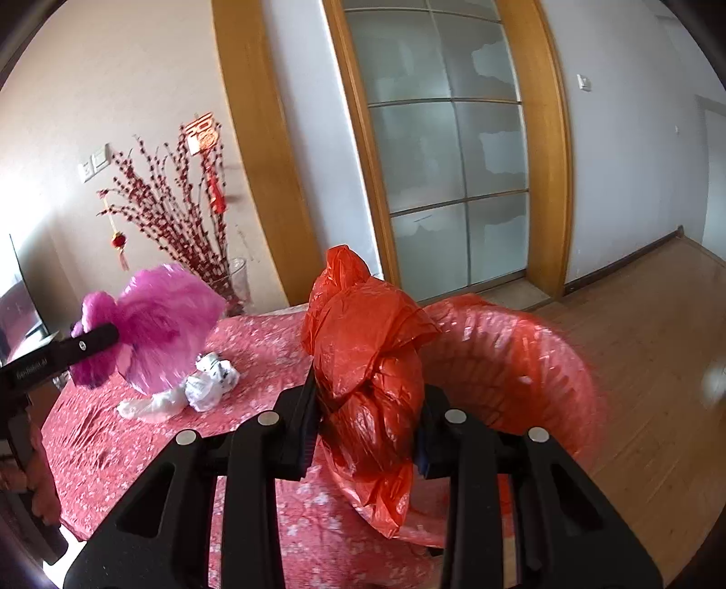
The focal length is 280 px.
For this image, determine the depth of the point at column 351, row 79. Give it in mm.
693

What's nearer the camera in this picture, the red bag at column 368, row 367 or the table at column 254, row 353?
red bag

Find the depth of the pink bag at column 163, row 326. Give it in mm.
169

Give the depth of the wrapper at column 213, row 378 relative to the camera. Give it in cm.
30.1

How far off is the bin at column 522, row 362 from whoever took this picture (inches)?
12.5

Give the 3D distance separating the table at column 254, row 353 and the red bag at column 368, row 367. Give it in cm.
33.5

